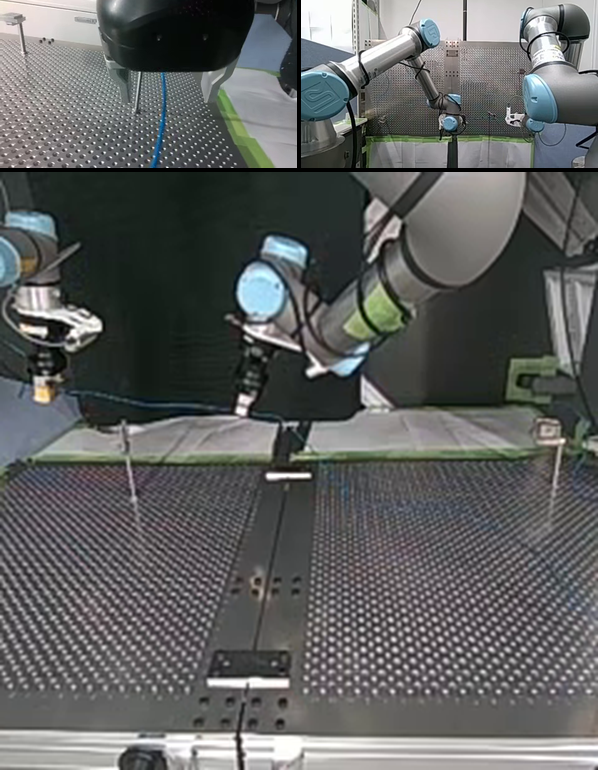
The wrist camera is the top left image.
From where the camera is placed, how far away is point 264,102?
1.974 ft

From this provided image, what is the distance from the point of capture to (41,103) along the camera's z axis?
0.436 meters

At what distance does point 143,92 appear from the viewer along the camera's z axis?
21.10 inches

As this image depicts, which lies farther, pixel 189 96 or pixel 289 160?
pixel 189 96

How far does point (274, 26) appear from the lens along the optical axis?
1.120m

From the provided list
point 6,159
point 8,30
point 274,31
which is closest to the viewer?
point 6,159

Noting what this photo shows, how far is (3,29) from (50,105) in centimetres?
105.6

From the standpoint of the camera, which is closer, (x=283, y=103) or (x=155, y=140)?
(x=155, y=140)

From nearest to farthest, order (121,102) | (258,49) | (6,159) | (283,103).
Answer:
(6,159) → (121,102) → (283,103) → (258,49)

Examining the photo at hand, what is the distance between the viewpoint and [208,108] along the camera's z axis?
51.3 centimetres

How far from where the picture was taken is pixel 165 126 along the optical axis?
1.387 feet

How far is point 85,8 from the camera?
3.914 ft

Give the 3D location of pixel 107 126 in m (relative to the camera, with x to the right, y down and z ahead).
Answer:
(-0.083, 0.068, 0.398)

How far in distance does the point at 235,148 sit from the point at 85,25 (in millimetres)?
1069

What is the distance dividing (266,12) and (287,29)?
21.8 centimetres

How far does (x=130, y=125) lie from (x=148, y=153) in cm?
7.4

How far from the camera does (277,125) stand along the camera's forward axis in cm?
50.1

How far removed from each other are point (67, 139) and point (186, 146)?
0.678 ft

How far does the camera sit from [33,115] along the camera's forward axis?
1.315 feet

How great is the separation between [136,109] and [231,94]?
0.990 feet

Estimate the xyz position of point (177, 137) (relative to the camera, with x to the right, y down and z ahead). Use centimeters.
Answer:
(5.0, 8.8, 40.1)

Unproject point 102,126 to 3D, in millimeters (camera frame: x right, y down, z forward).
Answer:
(-90, 68, 397)

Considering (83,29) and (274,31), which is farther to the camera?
(83,29)
